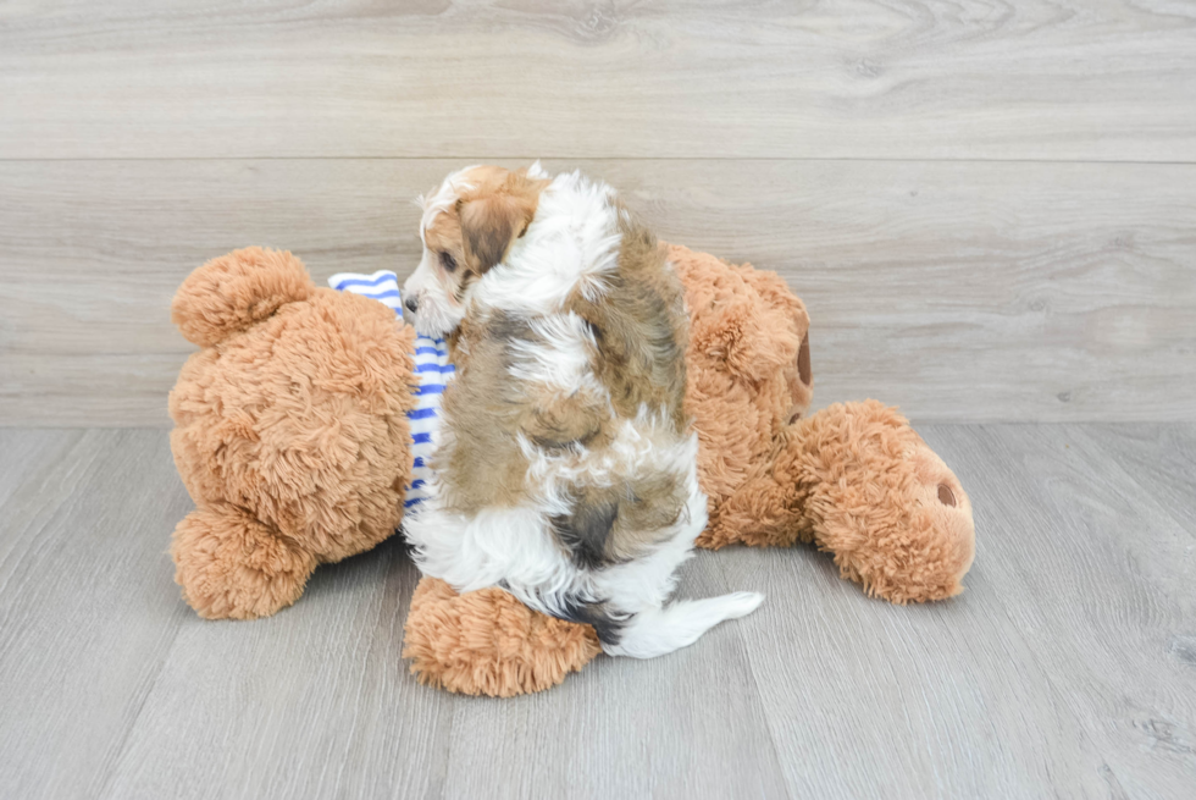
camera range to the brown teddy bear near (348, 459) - 55.7 cm.
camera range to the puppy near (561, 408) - 52.7 cm.
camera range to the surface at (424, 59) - 66.9 cm.
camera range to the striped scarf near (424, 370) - 58.0 cm.
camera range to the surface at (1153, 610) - 60.9 cm.
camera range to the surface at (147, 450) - 75.3 cm.
